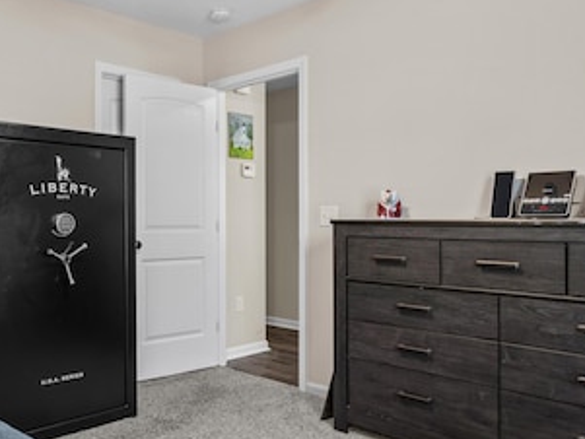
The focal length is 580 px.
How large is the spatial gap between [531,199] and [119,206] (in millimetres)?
2042

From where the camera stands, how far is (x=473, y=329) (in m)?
2.73

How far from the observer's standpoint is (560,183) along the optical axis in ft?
9.46

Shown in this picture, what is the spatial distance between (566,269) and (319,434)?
1385mm

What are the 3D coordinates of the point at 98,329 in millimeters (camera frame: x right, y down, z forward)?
(-1055, 596, 2997)

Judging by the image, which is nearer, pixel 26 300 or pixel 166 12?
pixel 26 300

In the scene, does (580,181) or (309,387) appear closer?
(580,181)

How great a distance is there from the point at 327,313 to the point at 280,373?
0.76 metres

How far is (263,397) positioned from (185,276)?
3.38ft

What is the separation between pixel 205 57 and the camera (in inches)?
178

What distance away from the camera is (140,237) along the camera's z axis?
3.84 metres

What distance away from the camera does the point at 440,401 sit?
2.79 metres

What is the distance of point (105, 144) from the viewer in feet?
10.1

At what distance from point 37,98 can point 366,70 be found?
2007mm

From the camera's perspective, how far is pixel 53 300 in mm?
2802

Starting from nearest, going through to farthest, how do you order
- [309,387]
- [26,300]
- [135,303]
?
[26,300] → [135,303] → [309,387]

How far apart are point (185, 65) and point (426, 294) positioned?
259cm

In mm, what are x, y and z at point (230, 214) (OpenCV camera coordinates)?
(-527, -38, 4696)

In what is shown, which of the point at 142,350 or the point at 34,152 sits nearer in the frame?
the point at 34,152

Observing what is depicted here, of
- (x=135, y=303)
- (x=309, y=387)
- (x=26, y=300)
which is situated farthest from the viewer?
(x=309, y=387)

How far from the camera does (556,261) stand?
99.6 inches

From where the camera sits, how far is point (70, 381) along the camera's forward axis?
2.84 m

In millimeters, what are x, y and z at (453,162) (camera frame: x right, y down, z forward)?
(806, -298, 3273)
